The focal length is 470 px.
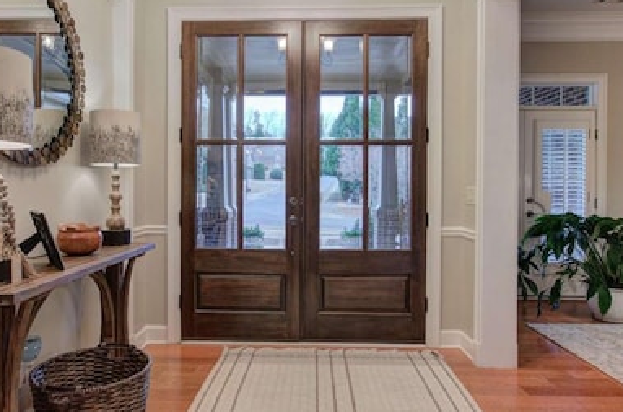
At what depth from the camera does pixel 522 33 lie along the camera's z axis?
15.2 feet

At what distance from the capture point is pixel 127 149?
2401 mm

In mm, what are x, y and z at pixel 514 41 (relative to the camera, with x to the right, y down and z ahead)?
(1236, -1008, 2932)

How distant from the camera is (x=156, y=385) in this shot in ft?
8.67

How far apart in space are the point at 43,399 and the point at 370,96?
256 centimetres

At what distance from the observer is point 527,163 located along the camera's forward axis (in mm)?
4702

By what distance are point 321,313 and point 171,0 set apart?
244 centimetres

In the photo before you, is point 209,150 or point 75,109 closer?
point 75,109

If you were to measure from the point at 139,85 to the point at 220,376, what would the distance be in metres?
1.95

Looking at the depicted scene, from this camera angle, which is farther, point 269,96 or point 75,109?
point 269,96

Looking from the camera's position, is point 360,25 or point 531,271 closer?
point 360,25

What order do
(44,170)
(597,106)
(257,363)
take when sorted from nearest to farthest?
(44,170), (257,363), (597,106)

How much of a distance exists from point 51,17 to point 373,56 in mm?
2021

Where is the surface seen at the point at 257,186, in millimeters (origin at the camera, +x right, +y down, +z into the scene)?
(-385, -140, 3307)

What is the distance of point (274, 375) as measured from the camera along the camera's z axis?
279 centimetres

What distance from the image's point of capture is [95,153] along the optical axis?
2357 mm

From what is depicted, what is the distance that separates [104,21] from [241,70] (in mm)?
919

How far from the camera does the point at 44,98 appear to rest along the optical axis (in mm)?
2085

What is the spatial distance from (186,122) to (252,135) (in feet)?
1.56

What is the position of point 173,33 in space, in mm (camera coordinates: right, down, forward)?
(-977, -1213, 3247)

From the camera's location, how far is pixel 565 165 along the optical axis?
4692mm

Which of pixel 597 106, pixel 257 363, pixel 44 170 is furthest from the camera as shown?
pixel 597 106

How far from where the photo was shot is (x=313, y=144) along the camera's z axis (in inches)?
129
